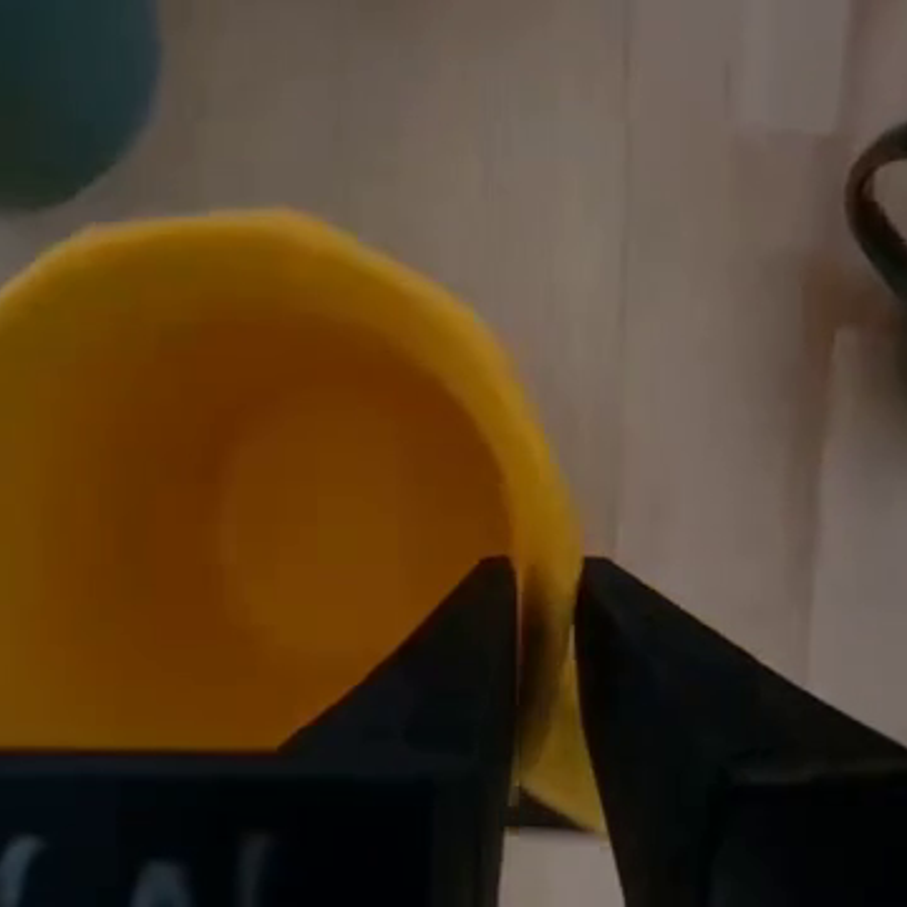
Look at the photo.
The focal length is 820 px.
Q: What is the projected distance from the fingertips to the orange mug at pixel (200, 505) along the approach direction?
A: 0.035 m
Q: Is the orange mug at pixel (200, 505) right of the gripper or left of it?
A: Left
